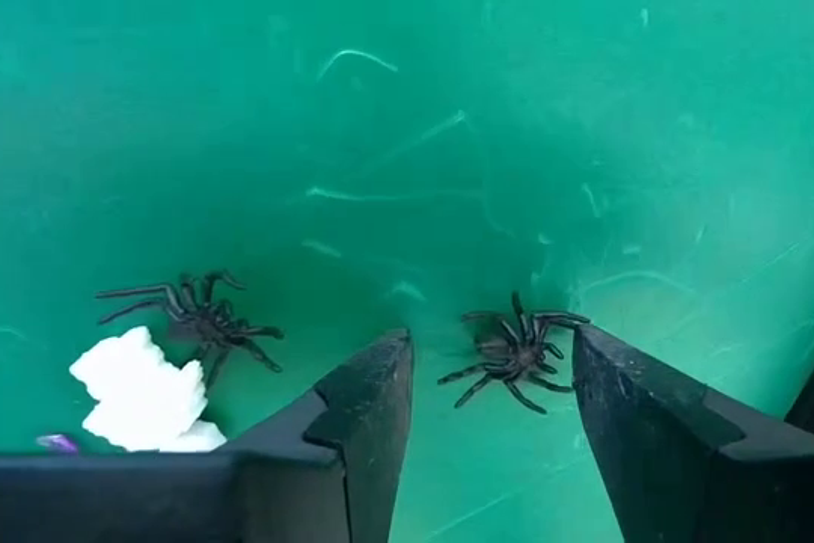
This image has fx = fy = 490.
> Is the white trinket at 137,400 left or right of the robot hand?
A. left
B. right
A
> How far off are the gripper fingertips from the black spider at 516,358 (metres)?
0.005 metres
